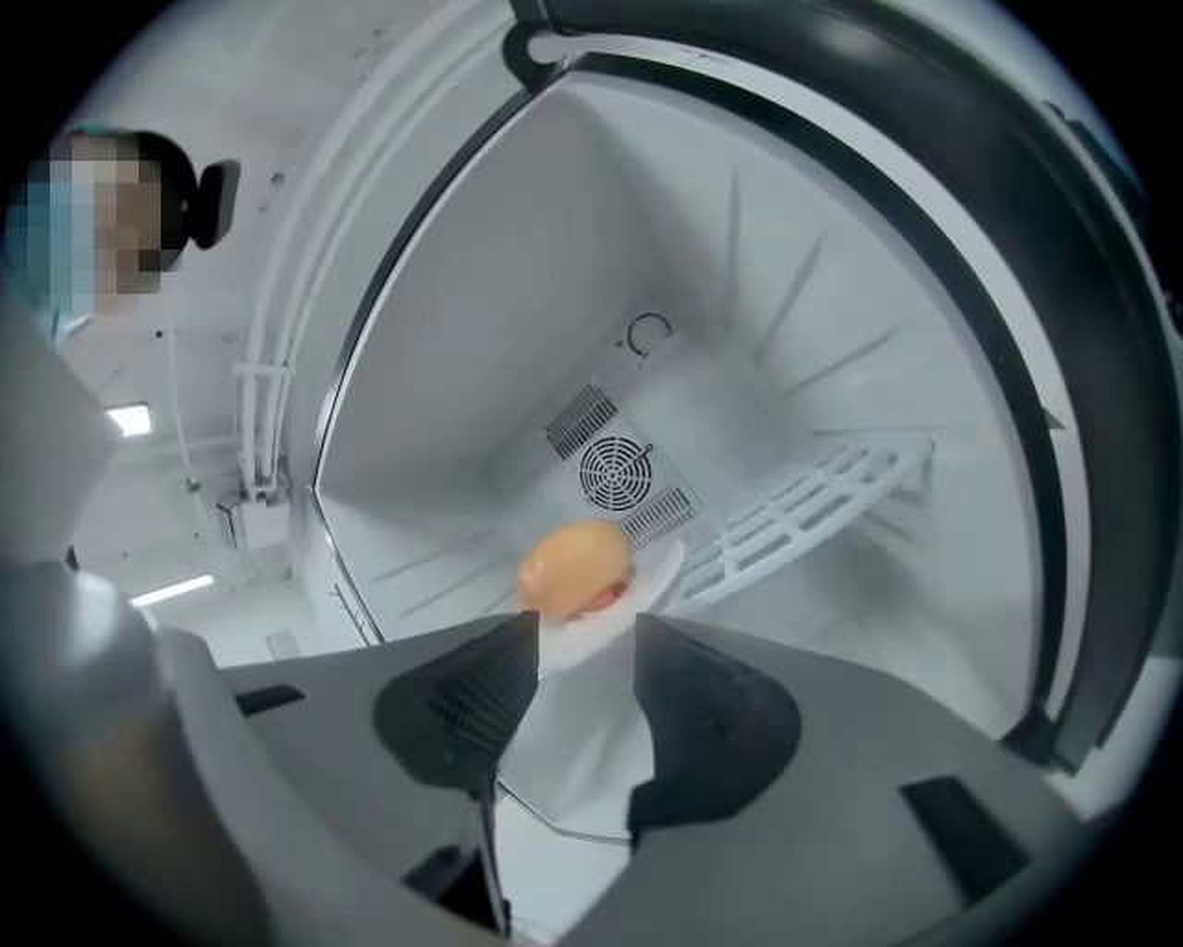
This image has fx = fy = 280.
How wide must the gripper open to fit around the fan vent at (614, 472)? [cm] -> 8.2 centimetres
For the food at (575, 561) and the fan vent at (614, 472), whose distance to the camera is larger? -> the fan vent
